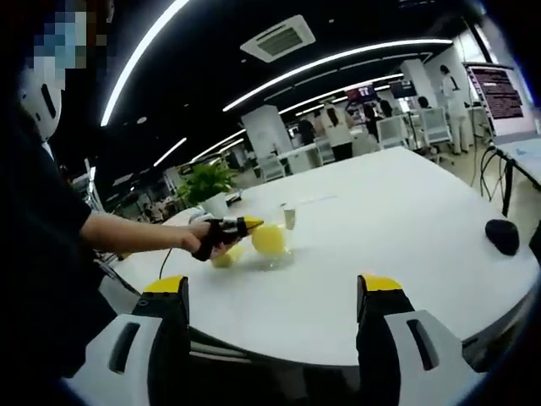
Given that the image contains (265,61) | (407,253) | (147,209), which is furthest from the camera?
(147,209)

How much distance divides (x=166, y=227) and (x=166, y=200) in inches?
217.90

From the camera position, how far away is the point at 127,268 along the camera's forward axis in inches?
30.30

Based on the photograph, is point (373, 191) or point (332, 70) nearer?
point (373, 191)

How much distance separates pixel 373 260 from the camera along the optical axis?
276 millimetres

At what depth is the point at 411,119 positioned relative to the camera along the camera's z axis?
244.3 centimetres

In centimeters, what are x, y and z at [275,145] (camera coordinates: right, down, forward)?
(11.0, -172.8, 546.3)

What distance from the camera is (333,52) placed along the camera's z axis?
2.793 m

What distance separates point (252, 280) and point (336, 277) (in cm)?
18.8

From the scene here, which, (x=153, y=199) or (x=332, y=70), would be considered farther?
(x=153, y=199)

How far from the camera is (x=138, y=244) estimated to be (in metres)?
0.273

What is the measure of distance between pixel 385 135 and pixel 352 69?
13.320 ft

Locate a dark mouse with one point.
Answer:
[502,236]

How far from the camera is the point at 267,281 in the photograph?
35.2 centimetres

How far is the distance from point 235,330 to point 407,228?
1.293ft

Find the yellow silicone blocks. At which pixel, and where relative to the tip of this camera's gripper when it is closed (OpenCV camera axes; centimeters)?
(269, 239), offset (-1.7, 3.6, 27.4)

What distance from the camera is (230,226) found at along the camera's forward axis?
0.409m

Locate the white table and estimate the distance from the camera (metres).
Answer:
[371,227], 0.369 metres

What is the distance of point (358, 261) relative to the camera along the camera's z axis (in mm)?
293

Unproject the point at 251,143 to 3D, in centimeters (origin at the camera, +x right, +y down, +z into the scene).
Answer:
(-65.3, -183.0, 557.4)
